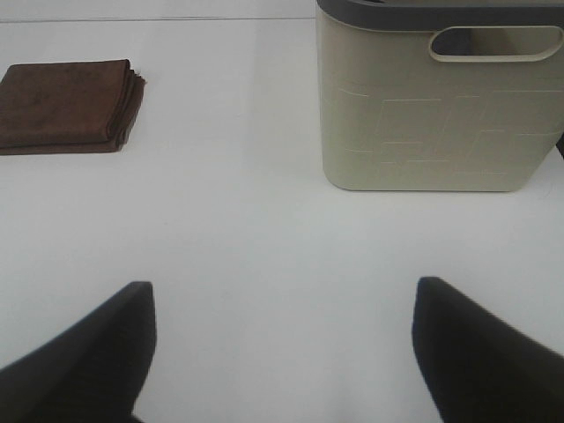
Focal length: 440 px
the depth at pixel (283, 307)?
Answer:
38.9 cm.
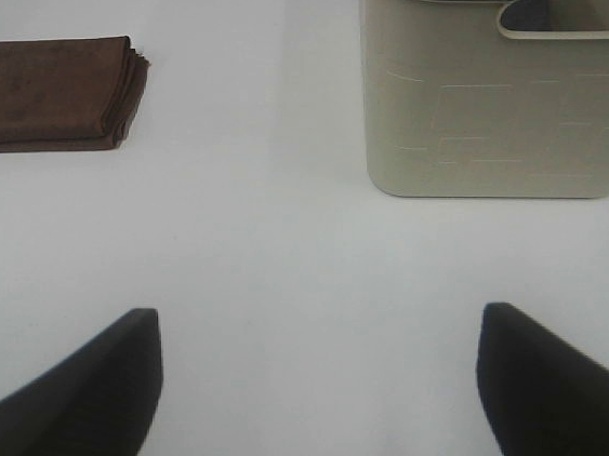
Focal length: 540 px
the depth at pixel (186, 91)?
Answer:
57.4 cm.
